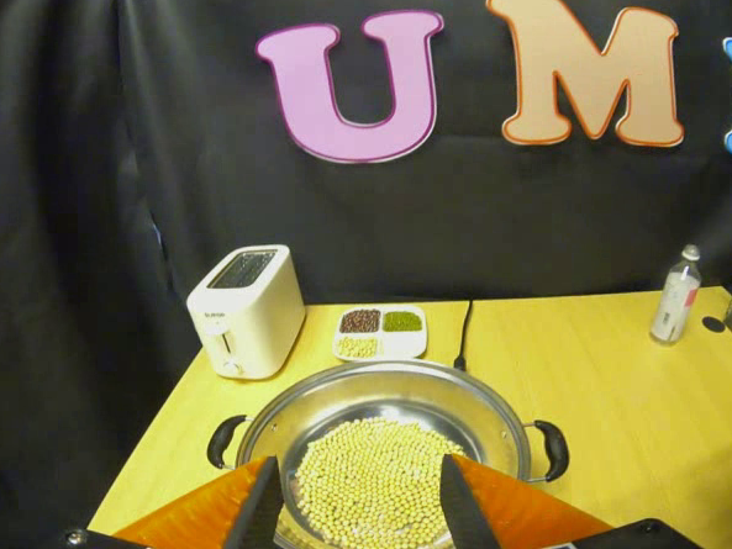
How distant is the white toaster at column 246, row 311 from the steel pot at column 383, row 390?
9.3 inches.

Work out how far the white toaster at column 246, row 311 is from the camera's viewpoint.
21.1 inches.

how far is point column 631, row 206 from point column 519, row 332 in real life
13.2 inches.

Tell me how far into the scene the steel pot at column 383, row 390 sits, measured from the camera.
16.8 inches.

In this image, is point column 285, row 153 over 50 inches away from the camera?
No.

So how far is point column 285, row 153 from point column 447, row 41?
13.4 inches.

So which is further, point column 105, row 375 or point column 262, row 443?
Point column 105, row 375.

